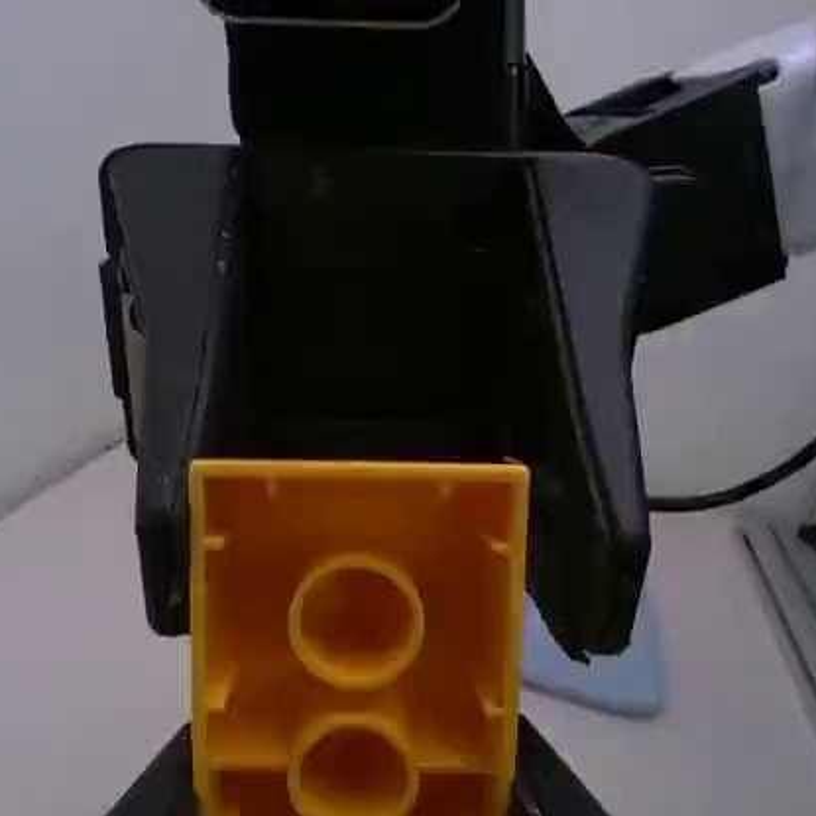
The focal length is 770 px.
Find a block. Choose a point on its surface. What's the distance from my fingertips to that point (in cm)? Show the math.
Where the fingertips would meet: at (355, 758), depth ~ 9.5 cm
Block: at (362, 699), depth ~ 7.5 cm
Forward = object depth - fingertip depth = 7.5 - 9.5 = -2.0 cm
Right of the fingertips ~ 0.1 cm
Down from the fingertips ~ -1.3 cm
Distance = sqrt(forward**2 + right**2 + down**2) = sqrt((-2.0)**2 + 0.1**2 + (-1.3)**2) = 2.4 cm
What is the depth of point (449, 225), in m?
0.134
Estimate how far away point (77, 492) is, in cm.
72.4
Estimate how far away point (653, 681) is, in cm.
58.6
